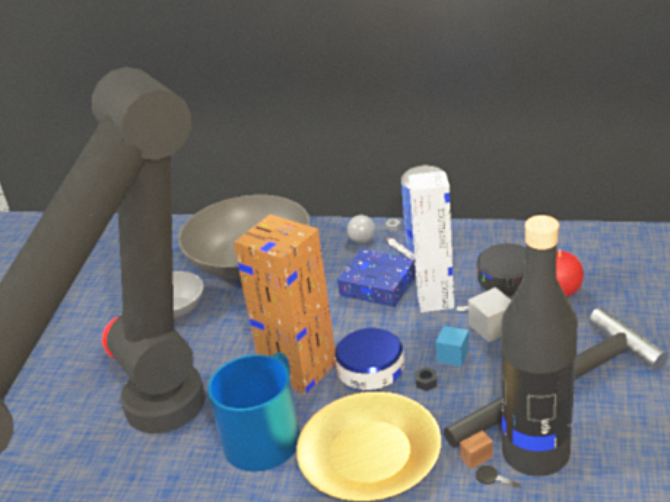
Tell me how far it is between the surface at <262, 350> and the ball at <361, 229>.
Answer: ~30.2 centimeters
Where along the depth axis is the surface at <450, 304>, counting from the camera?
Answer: ~119.8 centimeters
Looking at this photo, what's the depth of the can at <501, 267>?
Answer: ~120.8 centimeters
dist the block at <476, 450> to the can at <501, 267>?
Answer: ~32.5 centimeters
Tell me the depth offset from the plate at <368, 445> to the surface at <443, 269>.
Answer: ~15.4 centimeters
